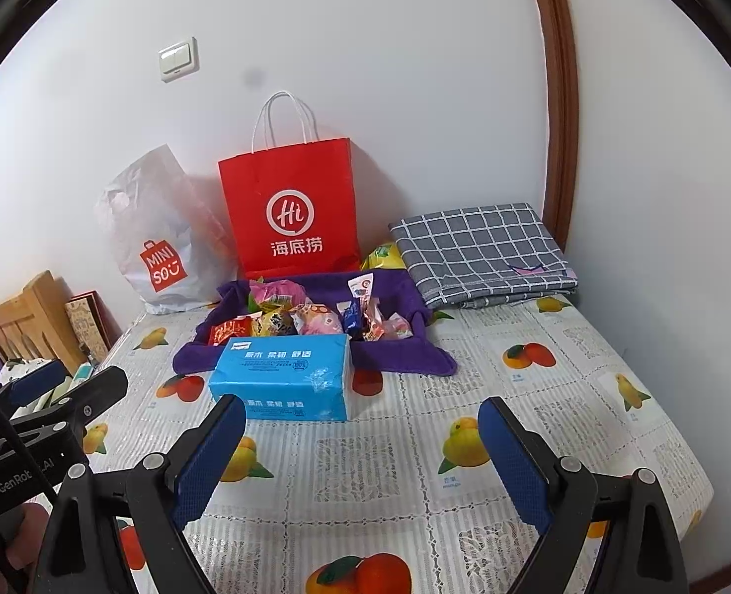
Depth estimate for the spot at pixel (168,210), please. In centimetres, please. Roughly 44.1 centimeters.
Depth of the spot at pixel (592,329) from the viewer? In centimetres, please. Roughly 40.4 centimeters.
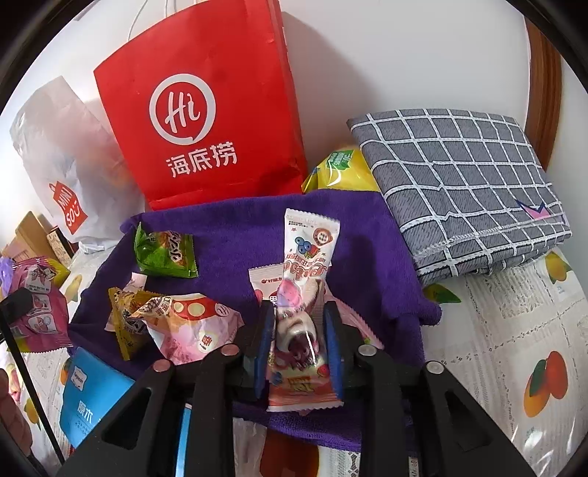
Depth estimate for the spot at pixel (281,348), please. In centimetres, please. Roughly 10.5 centimeters.
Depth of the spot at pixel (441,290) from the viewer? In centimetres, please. Roughly 16.5 centimeters.
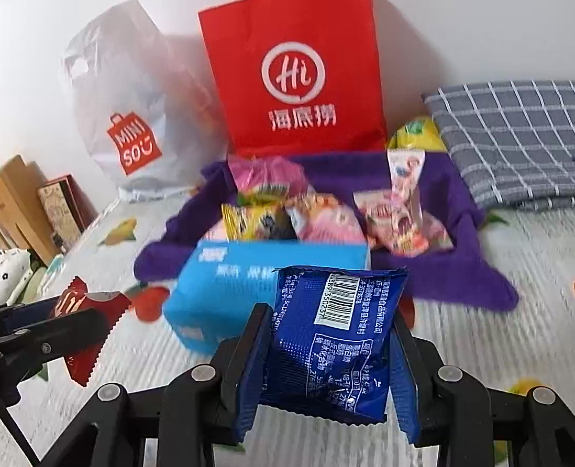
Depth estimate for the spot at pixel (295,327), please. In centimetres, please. Roughly 10.7 centimeters.
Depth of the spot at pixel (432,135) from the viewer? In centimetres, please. Roughly 40.6 centimeters.
